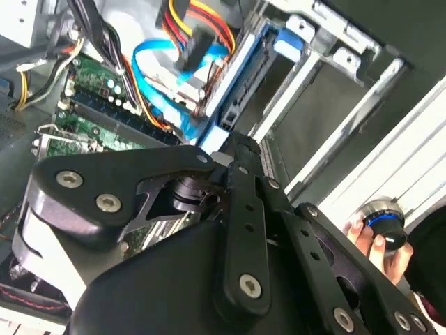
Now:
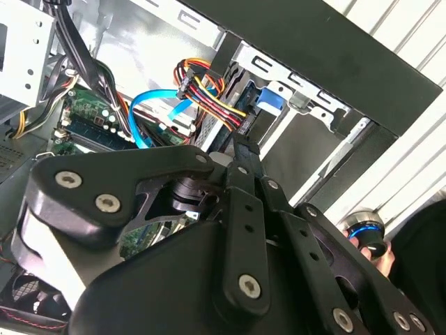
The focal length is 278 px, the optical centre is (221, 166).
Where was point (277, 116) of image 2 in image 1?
[295, 63]
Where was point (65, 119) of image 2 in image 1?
[69, 89]
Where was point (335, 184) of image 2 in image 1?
[360, 142]
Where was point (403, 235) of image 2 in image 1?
[419, 231]
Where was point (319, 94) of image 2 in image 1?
[346, 30]
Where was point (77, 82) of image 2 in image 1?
[82, 50]
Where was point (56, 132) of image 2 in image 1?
[59, 103]
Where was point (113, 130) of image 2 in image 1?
[118, 103]
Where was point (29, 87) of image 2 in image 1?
[23, 21]
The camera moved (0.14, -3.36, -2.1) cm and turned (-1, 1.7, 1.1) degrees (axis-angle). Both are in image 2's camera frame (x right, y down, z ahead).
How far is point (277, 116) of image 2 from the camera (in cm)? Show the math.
In image 1: (295, 63)
Lens distortion: small
With the camera's turn undone = (295, 63) rotated by (1, -1.7, -1.1) degrees = (285, 57)
Disparity in y = 57 - 116 = -59 px
Pixels from centre = 57 - 166 = -109 px
Depth = (focal length × move down - pixels from centre × move ahead) / disparity = (278 × (-3.36) - (-109) × (-2.1)) / (-59) = (-934.08 - 228.9) / (-59) = -1162.98 / (-59) = 19.7 cm
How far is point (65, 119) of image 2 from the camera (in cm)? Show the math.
In image 1: (69, 89)
Lens distortion: small
With the camera's turn undone = (69, 89) rotated by (1, -1.7, -1.1) degrees = (56, 85)
Disparity in y = 85 - 119 = -34 px
Pixels from centre = 85 - 166 = -81 px
Depth = (focal length × move down - pixels from centre × move ahead) / disparity = (278 × (-3.36) - (-81) × (-2.1)) / (-34) = (-934.08 - 170.1) / (-34) = -1104.18 / (-34) = 32.5 cm
